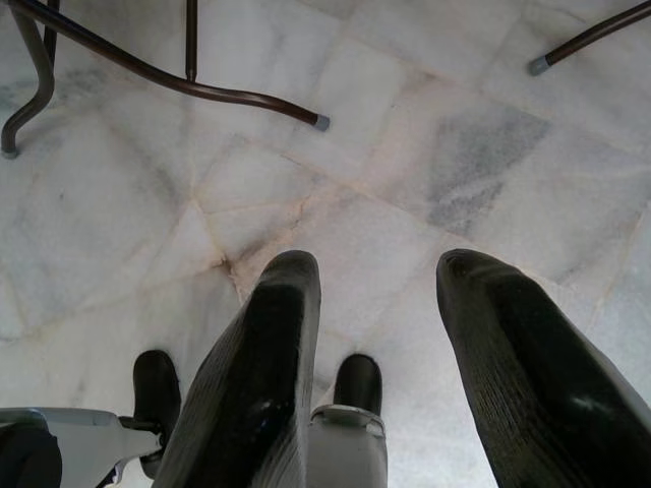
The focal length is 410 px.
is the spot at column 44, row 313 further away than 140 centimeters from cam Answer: no
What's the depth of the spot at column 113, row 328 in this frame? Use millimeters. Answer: 716 millimeters
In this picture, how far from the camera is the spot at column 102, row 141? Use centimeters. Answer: 81.5 centimeters
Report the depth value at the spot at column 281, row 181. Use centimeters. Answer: 73.7 centimeters
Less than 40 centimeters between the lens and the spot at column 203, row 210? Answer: no
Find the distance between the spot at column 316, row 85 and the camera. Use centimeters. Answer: 77.2 centimeters
